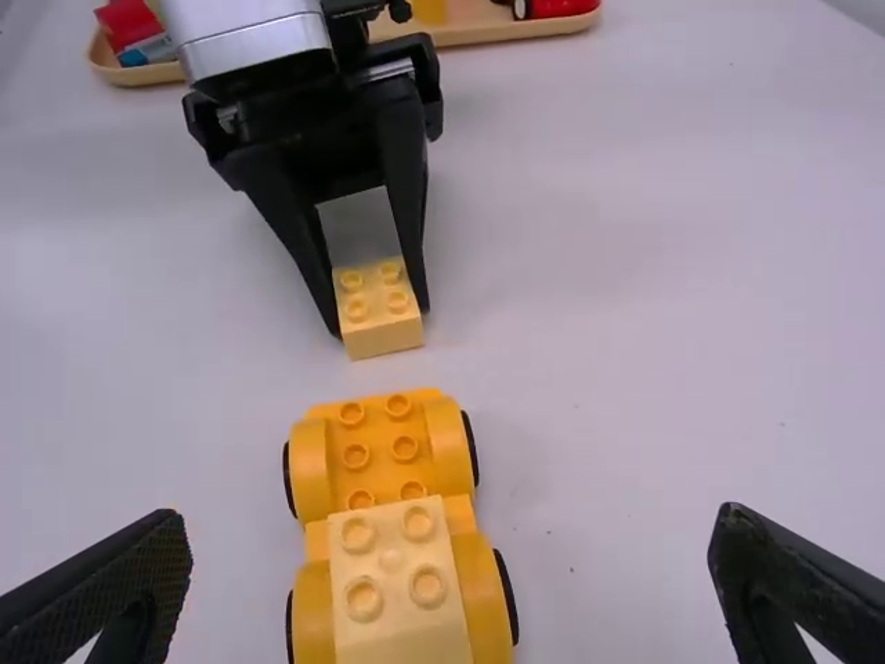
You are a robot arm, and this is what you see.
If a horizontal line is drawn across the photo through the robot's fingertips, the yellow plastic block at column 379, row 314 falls above it.
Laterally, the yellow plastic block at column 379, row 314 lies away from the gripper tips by 27 mm to the left.
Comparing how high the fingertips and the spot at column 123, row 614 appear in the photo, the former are higher.
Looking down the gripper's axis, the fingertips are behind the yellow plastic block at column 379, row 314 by 129 mm.
